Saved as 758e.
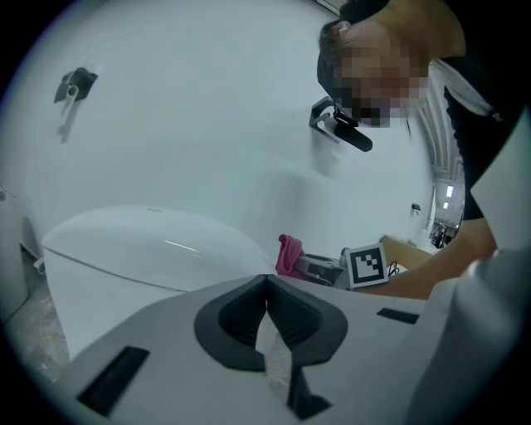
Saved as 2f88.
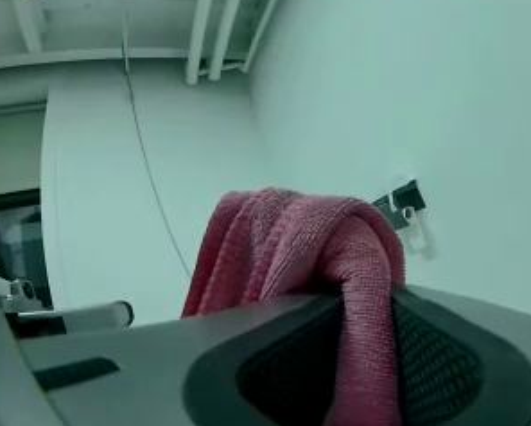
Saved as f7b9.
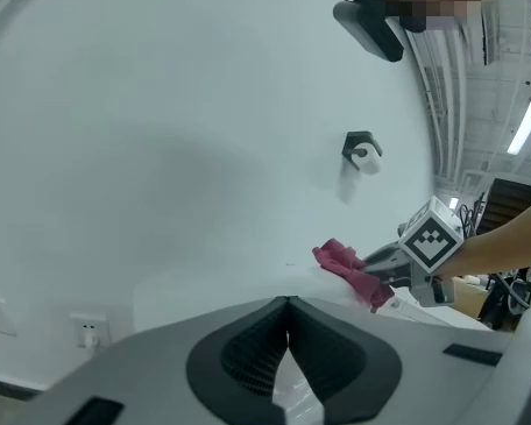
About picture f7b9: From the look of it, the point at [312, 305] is 4 inches from the camera.
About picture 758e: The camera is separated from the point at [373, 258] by 6 inches.
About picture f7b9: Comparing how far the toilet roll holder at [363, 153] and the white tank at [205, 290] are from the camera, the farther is the toilet roll holder.
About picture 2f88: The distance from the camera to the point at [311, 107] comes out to 55 inches.
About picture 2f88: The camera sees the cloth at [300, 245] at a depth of 4 inches.
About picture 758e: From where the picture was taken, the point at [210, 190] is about 14 inches away.
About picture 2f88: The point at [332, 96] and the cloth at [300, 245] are 50 inches apart.
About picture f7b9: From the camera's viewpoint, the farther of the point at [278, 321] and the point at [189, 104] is the point at [189, 104].
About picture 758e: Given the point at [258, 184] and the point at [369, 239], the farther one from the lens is the point at [369, 239].
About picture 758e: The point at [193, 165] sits 13 inches from the camera.
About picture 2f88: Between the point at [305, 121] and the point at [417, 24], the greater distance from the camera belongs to the point at [305, 121].
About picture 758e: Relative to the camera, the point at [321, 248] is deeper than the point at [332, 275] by 13 inches.
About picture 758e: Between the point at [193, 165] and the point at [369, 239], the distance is 41 inches.
